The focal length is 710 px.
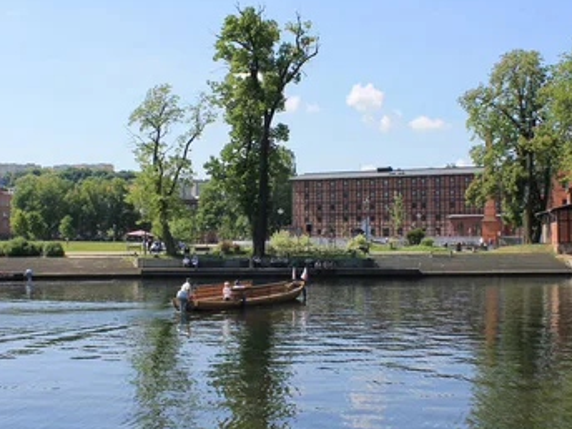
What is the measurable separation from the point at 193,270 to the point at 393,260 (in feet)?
59.0

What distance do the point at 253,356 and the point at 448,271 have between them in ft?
131

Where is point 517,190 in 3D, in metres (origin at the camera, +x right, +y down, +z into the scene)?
(23.64, -2.46, 72.30)

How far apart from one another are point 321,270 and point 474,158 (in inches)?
944

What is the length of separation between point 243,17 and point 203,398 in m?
45.8

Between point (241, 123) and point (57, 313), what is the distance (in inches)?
1205

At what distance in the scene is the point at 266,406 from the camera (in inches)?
626

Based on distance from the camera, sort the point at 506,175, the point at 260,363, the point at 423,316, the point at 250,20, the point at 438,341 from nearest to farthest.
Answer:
the point at 260,363
the point at 438,341
the point at 423,316
the point at 250,20
the point at 506,175

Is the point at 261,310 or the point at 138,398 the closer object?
the point at 138,398

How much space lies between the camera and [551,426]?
14.1 meters

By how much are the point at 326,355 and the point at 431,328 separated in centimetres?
768

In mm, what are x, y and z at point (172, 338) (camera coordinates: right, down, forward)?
(-4225, 4589, 26325)

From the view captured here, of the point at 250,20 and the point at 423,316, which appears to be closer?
the point at 423,316

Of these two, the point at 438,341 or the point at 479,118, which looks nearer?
the point at 438,341

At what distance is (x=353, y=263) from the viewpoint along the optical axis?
60.6 metres

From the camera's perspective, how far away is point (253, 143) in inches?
2445

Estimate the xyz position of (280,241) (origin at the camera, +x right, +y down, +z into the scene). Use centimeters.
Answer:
(-55, 256, 6621)

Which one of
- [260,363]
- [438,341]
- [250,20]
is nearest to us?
[260,363]

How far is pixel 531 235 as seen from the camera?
235ft

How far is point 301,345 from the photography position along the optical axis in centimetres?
2453

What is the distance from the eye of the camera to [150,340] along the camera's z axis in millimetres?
25856

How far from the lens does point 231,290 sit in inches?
1402

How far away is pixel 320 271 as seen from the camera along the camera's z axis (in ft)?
192
